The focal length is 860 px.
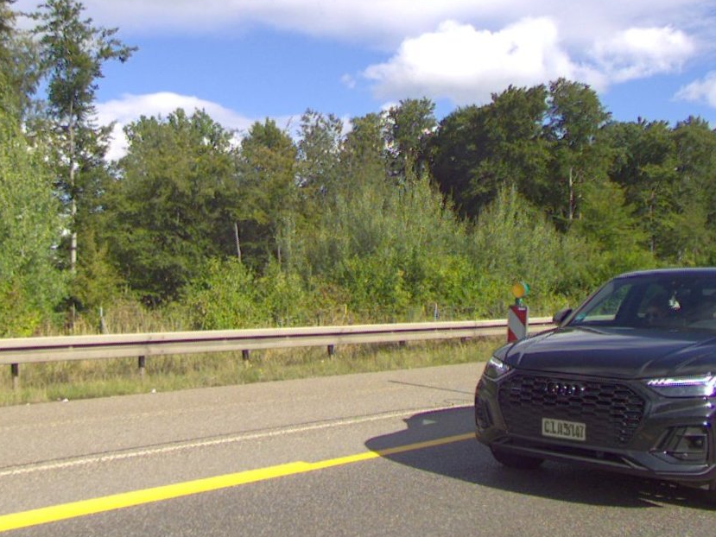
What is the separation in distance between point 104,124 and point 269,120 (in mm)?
17186

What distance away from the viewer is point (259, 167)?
73684mm

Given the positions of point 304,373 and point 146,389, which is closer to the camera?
point 146,389

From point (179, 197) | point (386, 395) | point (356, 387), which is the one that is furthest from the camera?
point (179, 197)

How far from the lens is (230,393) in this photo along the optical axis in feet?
35.6

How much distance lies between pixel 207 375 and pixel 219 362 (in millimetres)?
876

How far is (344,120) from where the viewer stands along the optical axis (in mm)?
72283

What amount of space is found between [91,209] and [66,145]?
5.06 metres

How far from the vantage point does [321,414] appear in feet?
30.8

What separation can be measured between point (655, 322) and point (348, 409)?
3315 millimetres

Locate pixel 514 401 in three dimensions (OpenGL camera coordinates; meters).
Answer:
(1.13, -0.95, -6.64)

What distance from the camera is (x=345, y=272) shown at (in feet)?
125

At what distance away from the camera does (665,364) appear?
6050 mm

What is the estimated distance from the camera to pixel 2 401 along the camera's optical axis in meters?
9.58

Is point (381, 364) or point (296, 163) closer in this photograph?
point (381, 364)

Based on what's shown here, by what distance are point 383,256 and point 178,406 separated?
91.3 feet

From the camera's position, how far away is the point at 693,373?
20.1 feet

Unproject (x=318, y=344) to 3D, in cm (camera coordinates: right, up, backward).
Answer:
(-75, -134, -1572)

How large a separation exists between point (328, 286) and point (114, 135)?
30583 millimetres

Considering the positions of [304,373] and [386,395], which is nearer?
[386,395]

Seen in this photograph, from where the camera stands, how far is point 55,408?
9181mm

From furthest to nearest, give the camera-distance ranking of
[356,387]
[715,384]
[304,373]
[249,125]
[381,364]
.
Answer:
[249,125] → [381,364] → [304,373] → [356,387] → [715,384]

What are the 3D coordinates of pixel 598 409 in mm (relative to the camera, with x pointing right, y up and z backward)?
(1661, -959, -6420)
